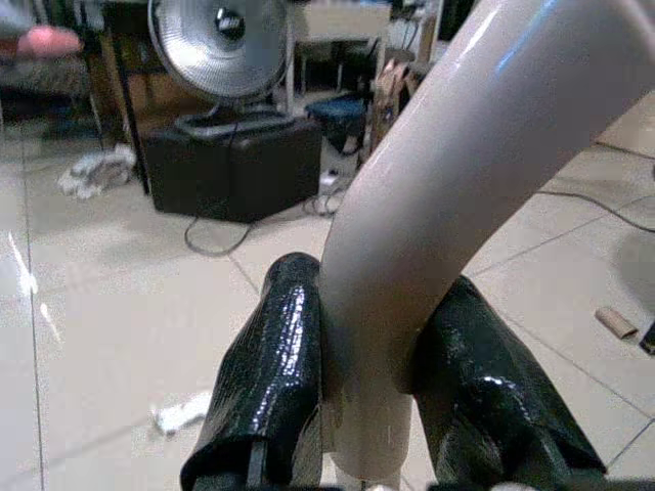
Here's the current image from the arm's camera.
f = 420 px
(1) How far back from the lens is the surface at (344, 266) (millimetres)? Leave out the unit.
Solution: 65
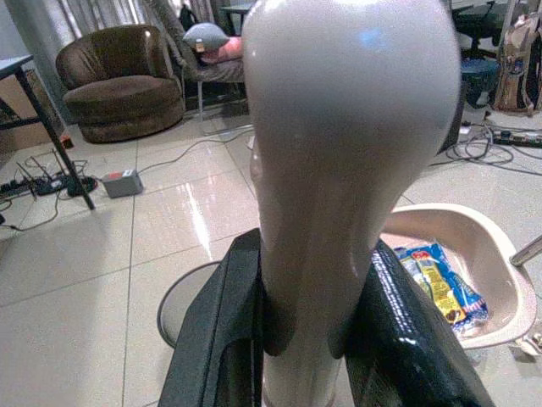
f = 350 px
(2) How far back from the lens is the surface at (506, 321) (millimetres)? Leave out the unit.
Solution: 472
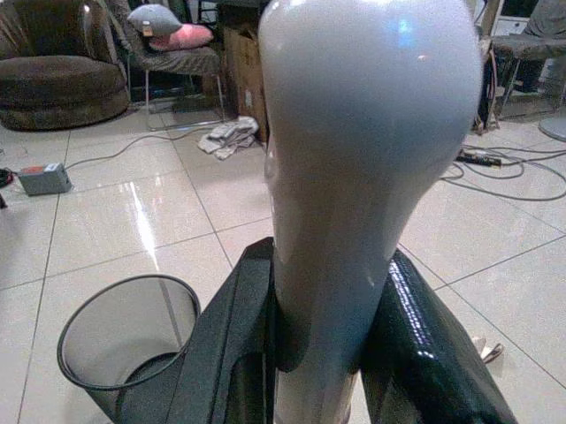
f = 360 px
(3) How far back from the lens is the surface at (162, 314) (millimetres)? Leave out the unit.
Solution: 771
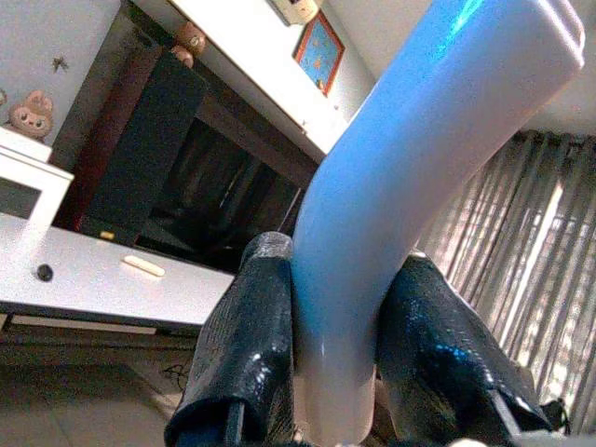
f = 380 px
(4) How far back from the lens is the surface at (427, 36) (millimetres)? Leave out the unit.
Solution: 60
